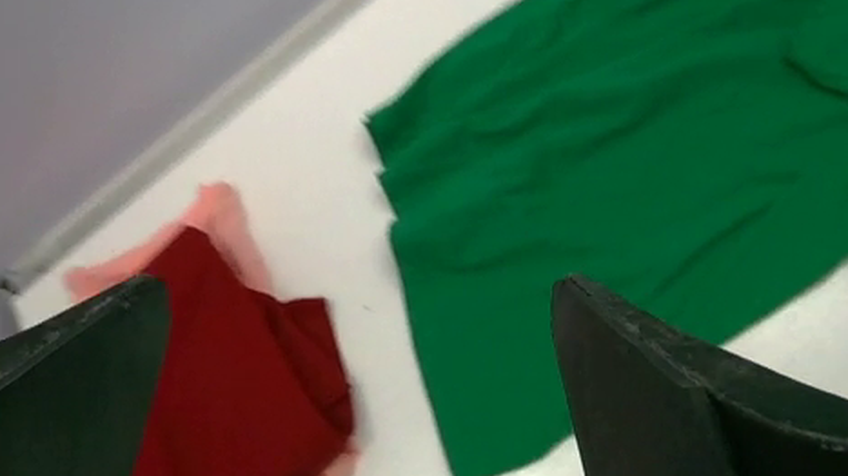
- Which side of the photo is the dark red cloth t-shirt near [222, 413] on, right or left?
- left
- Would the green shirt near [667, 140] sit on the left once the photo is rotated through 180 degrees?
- yes
